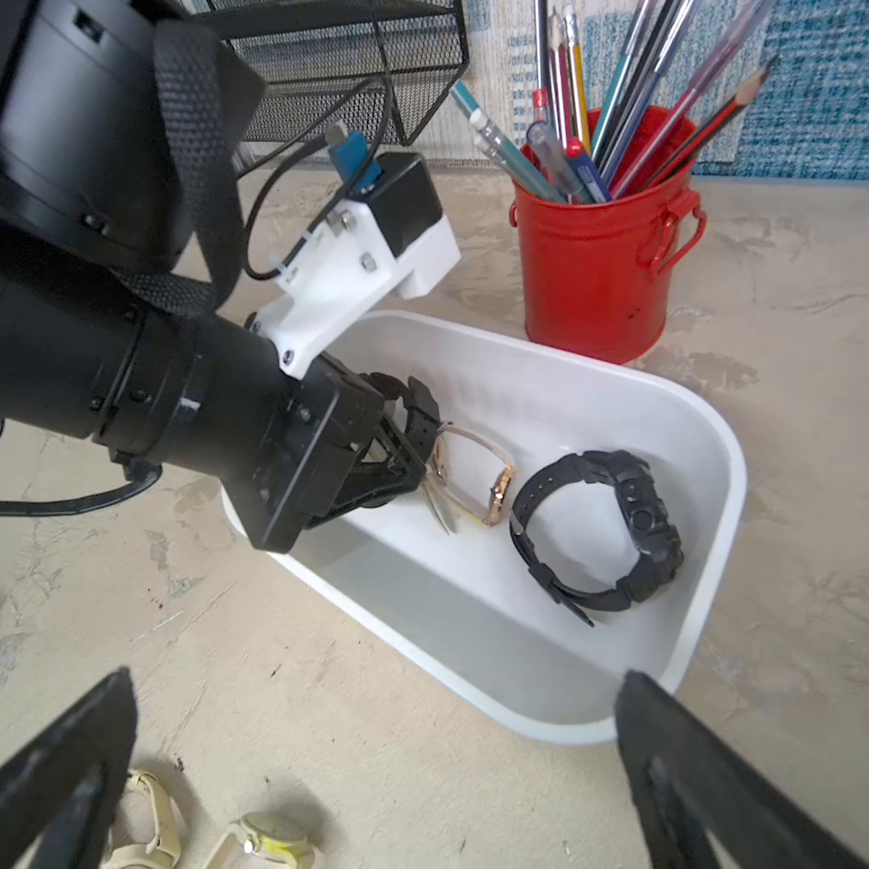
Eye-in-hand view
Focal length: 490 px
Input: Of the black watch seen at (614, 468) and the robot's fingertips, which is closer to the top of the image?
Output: The black watch seen at (614, 468) is nearer the top of the image than the robot's fingertips.
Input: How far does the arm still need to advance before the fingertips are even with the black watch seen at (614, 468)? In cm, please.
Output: 14.7 centimetres along the approach axis.
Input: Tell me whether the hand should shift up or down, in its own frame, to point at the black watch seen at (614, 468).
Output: Move the gripper down.
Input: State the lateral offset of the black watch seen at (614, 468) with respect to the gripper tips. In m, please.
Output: Should be 0.116 metres right.
